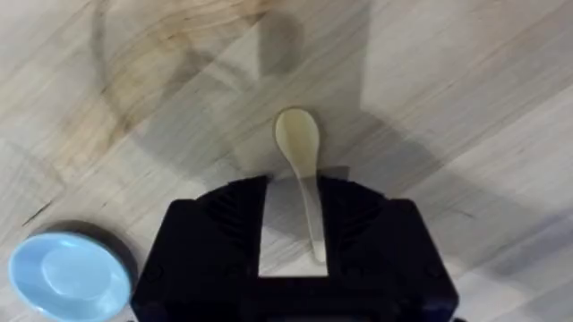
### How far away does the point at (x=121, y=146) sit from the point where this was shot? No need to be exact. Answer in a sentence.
In this image, the depth of the point at (x=121, y=146) is roughly 20 cm.

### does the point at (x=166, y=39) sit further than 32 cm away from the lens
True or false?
False

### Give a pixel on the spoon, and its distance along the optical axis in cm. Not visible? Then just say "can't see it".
(x=303, y=165), 20 cm

